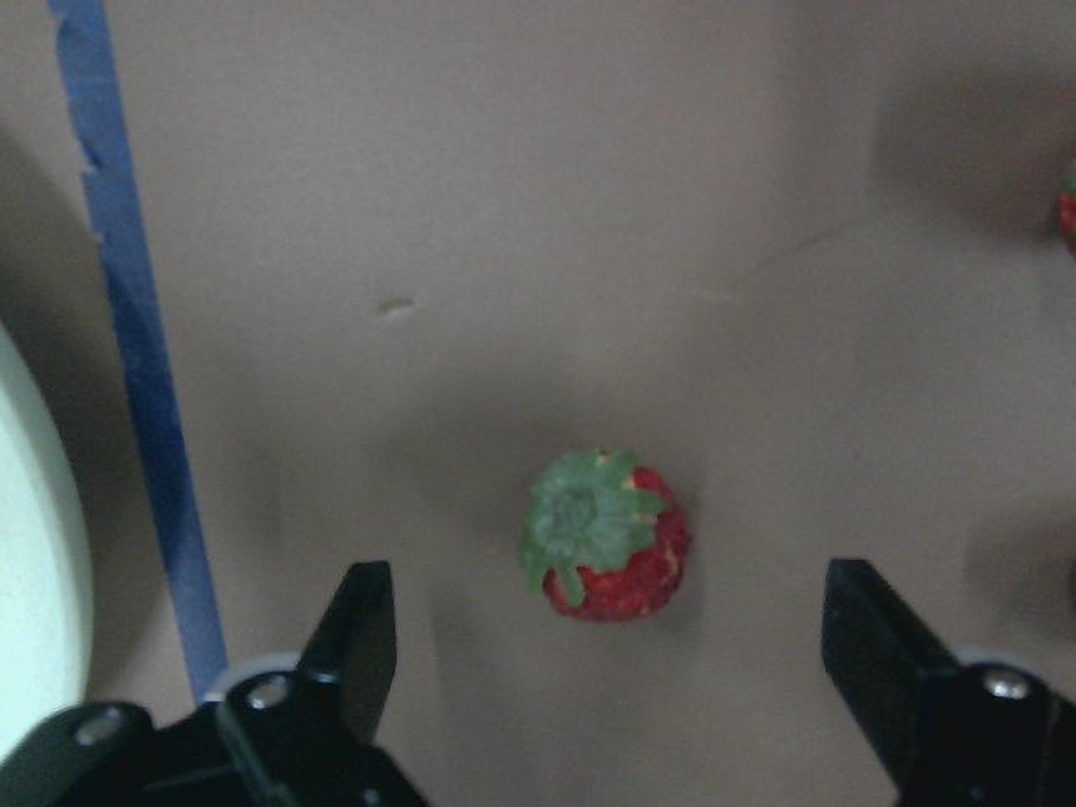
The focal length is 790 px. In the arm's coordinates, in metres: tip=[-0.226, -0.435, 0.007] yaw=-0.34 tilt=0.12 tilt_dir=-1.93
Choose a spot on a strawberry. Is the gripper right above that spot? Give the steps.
Strawberry: pixel (602, 550)
Going straight down, the gripper lands at: (608, 591)
Gap right in the picture ≈ -0.002 m
Gap up in the picture ≈ 0.016 m
Picture right, in the arm's axes = (cos(yaw), sin(yaw)) = (cos(-0.34), sin(-0.34)) = (0.943, -0.333)
Picture up, in the arm's axes = (-sin(yaw), cos(yaw)) = (0.333, 0.943)
Move = gap right * picture right + gap up * picture up = -0.002 * (0.943, -0.333) + 0.016 * (0.333, 0.943) = (0.003, 0.016) m
Goal = tip + move = (-0.226, -0.435) + (0.003, 0.016) = (-0.223, -0.419) m
Length of the move = sqrt(0.003^2 + 0.016^2) = 0.016 m
Lined up (within 0.02 m)? 0.016 < 0.02, so yes
